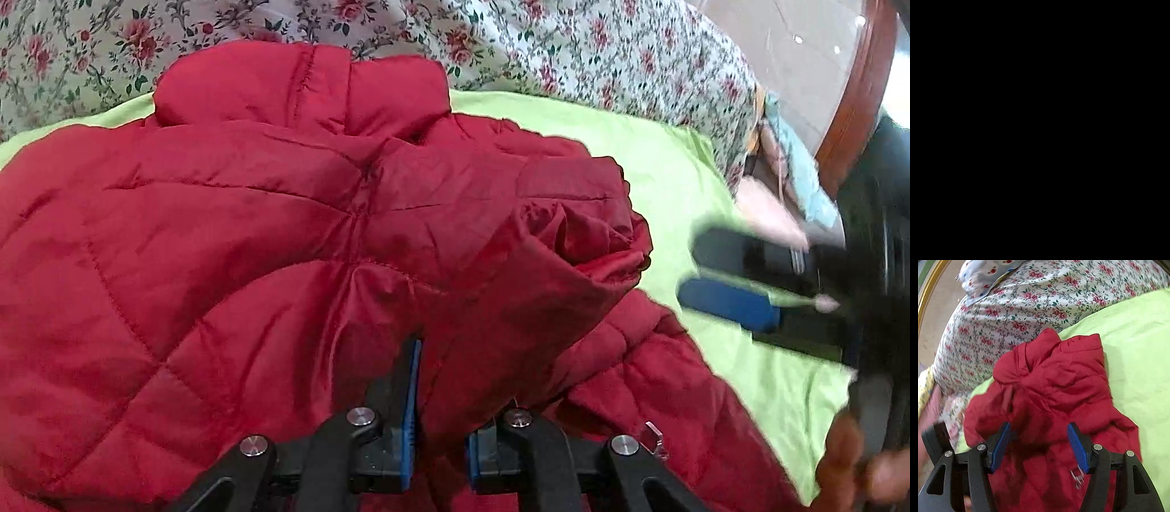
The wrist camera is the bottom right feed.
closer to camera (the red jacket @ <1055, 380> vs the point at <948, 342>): the red jacket @ <1055, 380>
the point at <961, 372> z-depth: 20.6in
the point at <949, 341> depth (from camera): 15.2in
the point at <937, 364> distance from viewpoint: 19.6in
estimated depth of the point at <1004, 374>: 14.9in
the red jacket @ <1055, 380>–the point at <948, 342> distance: 20.9in
